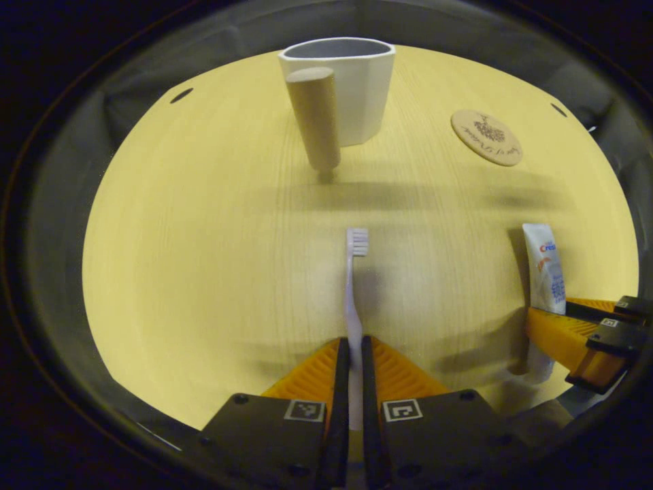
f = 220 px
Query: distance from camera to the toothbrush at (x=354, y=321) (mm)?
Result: around 145 mm
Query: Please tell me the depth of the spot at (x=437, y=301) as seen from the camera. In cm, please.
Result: around 14.6 cm
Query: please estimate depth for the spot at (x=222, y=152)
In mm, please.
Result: around 202 mm
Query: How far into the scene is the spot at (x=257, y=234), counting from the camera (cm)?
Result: around 17.3 cm
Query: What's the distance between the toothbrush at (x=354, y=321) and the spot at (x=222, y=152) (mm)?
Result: around 231 mm
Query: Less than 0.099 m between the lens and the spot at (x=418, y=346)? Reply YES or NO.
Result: NO
